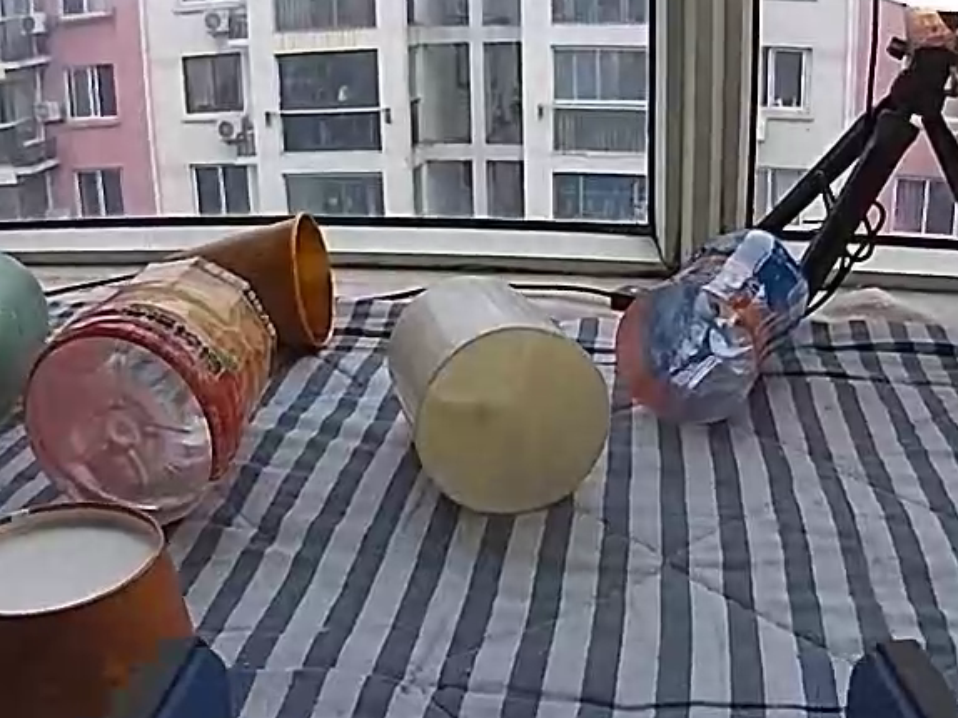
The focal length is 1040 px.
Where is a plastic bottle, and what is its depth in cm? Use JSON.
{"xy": [691, 346], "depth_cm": 44.6}
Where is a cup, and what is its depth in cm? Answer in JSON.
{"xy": [60, 603], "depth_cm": 17.9}
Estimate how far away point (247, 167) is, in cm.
77.1
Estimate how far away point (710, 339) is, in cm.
44.3
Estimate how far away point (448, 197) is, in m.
0.76
